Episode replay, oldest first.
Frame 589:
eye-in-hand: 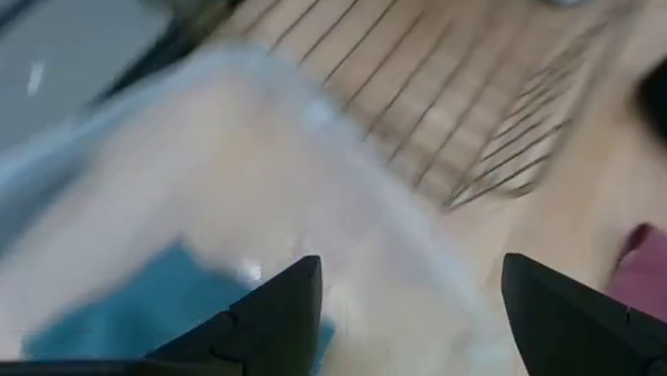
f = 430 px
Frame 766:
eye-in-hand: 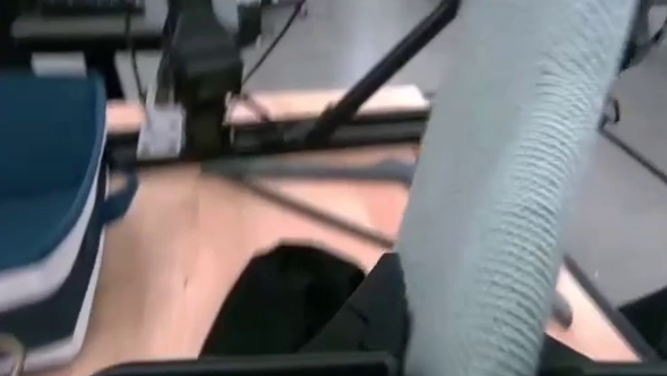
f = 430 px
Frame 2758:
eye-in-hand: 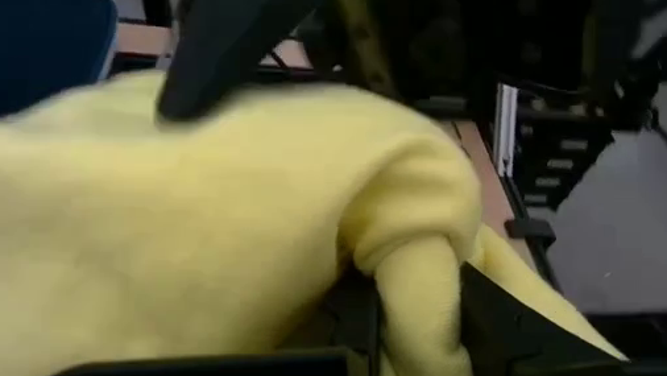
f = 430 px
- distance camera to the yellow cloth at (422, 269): 0.08 metres
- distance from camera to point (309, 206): 0.09 metres
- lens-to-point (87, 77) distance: 0.50 metres
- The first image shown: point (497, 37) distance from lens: 0.39 metres
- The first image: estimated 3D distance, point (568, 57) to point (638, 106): 0.08 metres
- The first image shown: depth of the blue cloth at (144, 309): 0.26 metres
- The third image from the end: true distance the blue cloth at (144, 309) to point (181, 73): 0.20 metres
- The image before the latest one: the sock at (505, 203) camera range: 0.07 metres
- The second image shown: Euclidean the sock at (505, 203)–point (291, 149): 0.52 metres
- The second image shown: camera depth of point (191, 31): 0.48 metres
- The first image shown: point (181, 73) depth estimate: 0.37 metres
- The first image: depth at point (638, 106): 0.36 metres
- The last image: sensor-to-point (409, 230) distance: 0.08 metres
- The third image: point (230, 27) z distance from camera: 0.10 metres
